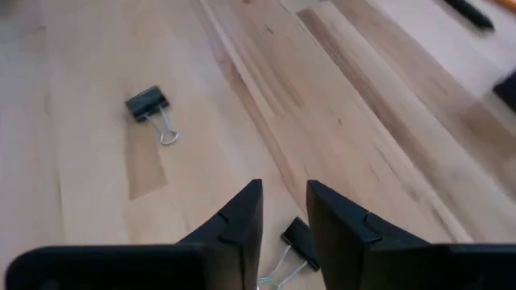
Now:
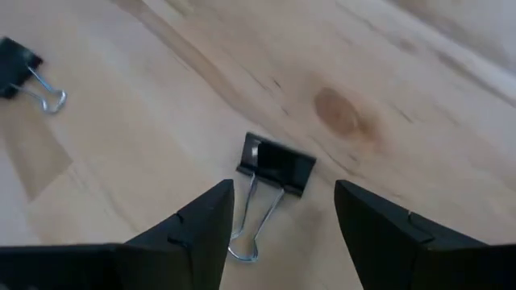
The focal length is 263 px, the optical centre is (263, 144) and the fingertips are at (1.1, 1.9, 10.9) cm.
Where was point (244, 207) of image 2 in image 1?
[276, 263]
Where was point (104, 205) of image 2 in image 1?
[180, 222]
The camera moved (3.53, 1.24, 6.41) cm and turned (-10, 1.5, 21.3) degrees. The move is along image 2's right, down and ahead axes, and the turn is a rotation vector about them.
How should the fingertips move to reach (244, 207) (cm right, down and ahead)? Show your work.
In image 1: (276, 263)
Lens distortion: small
Without the rotation = (276, 263) rotated by (10, -1.5, -21.3) degrees = (300, 201)
Parallax in x = 300 - 244 = 56 px
Pixels from centre = 300 - 263 = 37 px
Depth = (focal length * move right - pixels from centre * move ahead) / parallax = (263 * 3.53 - 37 * 6.41) / 56 = (928.39 - 237.17) / 56 = 691.22 / 56 = 12.3 cm
Right of the camera = (x - centre x) * depth / focal length = (244 - 263) * 12.3 / 263 = -0.9 cm
Down from the camera = (y - centre y) * depth / focal length = (207 - 144) * 12.3 / 263 = 2.9 cm
Offset = (right, down, depth) - fingertips = (-0.9, 2.9, 12.3) - (1.1, 1.9, 10.9) = (-2.0, 1.0, 1.4) cm
Would the fingertips close on that exact spot? maybe
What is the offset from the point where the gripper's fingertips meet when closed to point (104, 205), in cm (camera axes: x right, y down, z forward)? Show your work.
In image 1: (180, 222)
Lens distortion: small
Without the rotation = (180, 222) rotated by (10, -1.5, -21.3) degrees = (201, 200)
Parallax in x = 201 - 104 = 97 px
Pixels from centre = 201 - 263 = -62 px
Depth = (focal length * move right - pixels from centre * move ahead) / parallax = (263 * 3.53 - (-62) * 6.41) / 97 = (928.39 - (-397.42)) / 97 = 1325.81 / 97 = 13.7 cm
Right of the camera = (x - centre x) * depth / focal length = (104 - 263) * 13.7 / 263 = -8.3 cm
Down from the camera = (y - centre y) * depth / focal length = (205 - 144) * 13.7 / 263 = 3.2 cm
Offset = (right, down, depth) - fingertips = (-8.3, 3.2, 13.7) - (1.1, 1.9, 10.9) = (-9.4, 1.3, 2.8) cm
Would the fingertips close on that exact spot? no
